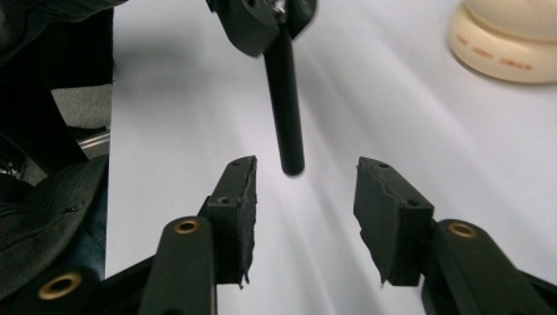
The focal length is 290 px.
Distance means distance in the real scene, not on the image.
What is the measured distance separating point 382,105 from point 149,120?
0.630 feet

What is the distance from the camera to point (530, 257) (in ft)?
0.46

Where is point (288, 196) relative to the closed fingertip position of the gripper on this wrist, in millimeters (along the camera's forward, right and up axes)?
(71, -2, -18)

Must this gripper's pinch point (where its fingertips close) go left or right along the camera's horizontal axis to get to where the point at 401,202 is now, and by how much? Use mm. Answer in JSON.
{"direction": "right", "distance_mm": 21}

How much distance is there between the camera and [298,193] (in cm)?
18.3

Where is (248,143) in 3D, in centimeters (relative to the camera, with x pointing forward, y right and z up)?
(21.3, -2.2, 1.0)

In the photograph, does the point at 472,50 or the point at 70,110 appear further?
the point at 70,110

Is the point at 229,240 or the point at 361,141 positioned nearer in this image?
the point at 229,240

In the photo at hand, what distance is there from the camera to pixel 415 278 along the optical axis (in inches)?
2.84

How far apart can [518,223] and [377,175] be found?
0.401ft

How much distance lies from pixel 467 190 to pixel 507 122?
0.205 feet

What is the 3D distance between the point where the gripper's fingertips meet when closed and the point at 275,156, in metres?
0.09

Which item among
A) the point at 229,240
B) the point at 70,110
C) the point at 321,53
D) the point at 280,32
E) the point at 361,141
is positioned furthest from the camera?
the point at 70,110

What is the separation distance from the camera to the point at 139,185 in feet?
0.68

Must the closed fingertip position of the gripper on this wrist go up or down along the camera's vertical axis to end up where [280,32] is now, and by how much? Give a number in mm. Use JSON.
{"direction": "up", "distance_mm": 51}

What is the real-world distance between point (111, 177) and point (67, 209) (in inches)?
4.77

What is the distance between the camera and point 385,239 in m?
0.07

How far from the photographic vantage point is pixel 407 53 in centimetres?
24.1

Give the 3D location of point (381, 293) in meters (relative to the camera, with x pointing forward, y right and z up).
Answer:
(0.142, 0.052, -0.068)

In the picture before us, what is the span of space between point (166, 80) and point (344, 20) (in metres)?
0.19

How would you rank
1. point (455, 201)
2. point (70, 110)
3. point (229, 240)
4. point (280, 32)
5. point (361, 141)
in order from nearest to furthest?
point (229, 240)
point (280, 32)
point (455, 201)
point (361, 141)
point (70, 110)

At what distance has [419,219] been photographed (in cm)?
6.7

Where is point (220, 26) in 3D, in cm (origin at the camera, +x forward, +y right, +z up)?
(31.5, -6.4, 14.5)

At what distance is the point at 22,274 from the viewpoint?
0.23 meters

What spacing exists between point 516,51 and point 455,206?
0.11 m

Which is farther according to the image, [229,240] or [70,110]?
[70,110]

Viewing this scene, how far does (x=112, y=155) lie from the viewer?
8.89 inches
